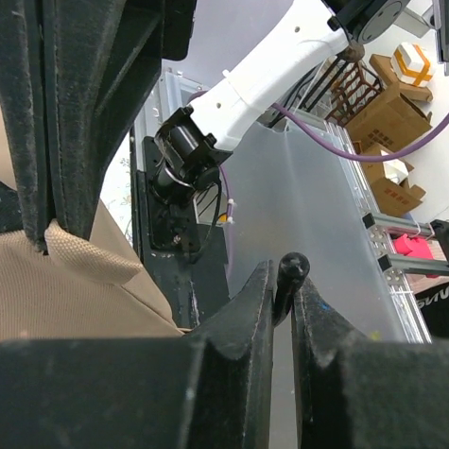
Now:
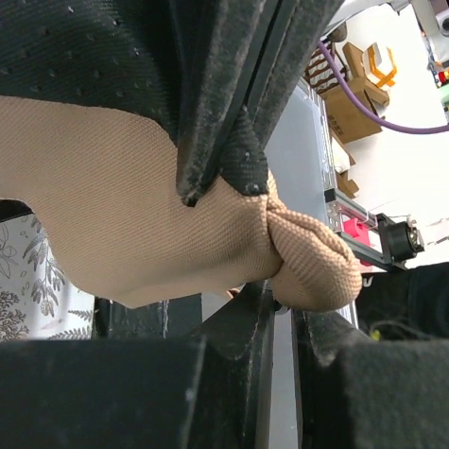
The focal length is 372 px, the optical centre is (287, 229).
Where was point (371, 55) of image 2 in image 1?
[399, 57]
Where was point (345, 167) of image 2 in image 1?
[403, 175]
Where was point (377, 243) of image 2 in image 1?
[439, 252]
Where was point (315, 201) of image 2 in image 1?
[353, 231]
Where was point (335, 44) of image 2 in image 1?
[360, 61]
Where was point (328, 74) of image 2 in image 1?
[363, 89]
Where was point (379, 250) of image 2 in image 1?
[443, 259]
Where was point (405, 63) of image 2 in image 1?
hidden
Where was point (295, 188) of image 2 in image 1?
[327, 225]
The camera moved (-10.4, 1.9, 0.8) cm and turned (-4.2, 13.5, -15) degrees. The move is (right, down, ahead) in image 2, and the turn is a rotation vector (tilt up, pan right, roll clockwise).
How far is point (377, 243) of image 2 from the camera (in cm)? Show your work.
Match in image 1: (439, 252)
Lens distortion: small
With the camera's turn undone = (439, 252) rotated by (4.2, -13.5, 15) degrees = (338, 249)
Disparity in x = 338 − 377 = -39 px
Pixels from centre = 338 − 287 = 51 px
Depth = (focal length × move right − pixels from centre × move ahead) ÷ disparity = (372 × (-10.4) − 51 × 0.8) ÷ (-39) = (-3868.8 − 40.8) ÷ (-39) = -3909.6 ÷ (-39) = 100.2 cm
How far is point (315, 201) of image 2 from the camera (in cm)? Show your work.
Match in image 1: (353, 231)
Lens distortion: small
With the camera's turn undone = (353, 231) rotated by (4.2, -13.5, 15) degrees = (266, 209)
Disparity in x = 266 − 315 = -49 px
Pixels from centre = 266 − 287 = -21 px
Depth = (focal length × move right − pixels from centre × move ahead) ÷ disparity = (372 × (-10.4) − (-21) × 0.8) ÷ (-49) = (-3868.8 − (-16.8)) ÷ (-49) = -3852 ÷ (-49) = 78.6 cm
